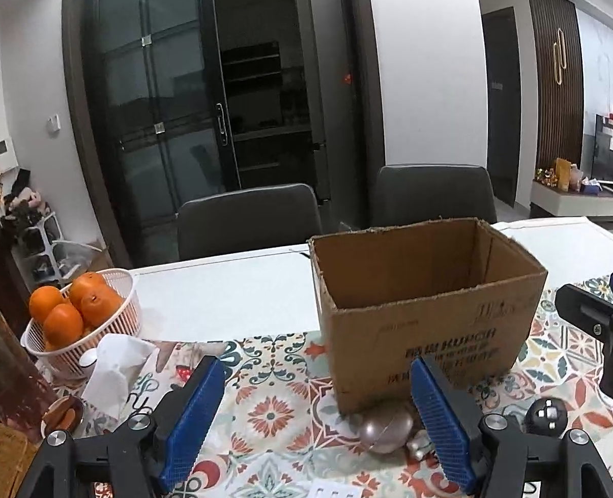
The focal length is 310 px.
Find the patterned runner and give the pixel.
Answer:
(270, 417)

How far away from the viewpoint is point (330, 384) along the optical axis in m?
0.354

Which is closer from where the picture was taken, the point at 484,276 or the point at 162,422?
the point at 162,422

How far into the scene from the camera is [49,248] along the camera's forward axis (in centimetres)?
132.6

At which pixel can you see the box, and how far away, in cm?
[428, 310], 24.5 cm

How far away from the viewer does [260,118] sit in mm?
1586

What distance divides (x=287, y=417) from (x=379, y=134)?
135.6 centimetres

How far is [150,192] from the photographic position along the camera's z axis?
61.56 inches

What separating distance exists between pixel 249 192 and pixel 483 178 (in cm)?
68.7

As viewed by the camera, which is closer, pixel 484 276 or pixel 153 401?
pixel 153 401

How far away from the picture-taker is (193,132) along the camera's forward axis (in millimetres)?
1438

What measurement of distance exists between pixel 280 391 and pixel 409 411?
0.157 metres

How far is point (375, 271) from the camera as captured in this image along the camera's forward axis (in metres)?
0.392

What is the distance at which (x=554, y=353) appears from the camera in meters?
0.318

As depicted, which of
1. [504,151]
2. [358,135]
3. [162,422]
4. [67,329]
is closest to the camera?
[162,422]

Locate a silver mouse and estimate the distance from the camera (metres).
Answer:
(387, 430), 0.259 metres

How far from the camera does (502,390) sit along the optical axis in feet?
0.964

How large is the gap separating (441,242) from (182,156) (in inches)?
57.54

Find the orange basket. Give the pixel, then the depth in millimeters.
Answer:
(82, 315), 391 millimeters

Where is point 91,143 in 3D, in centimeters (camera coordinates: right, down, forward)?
(-116.6, -60.2, 134.1)

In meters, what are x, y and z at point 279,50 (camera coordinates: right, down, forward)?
(-0.149, -1.058, 1.412)
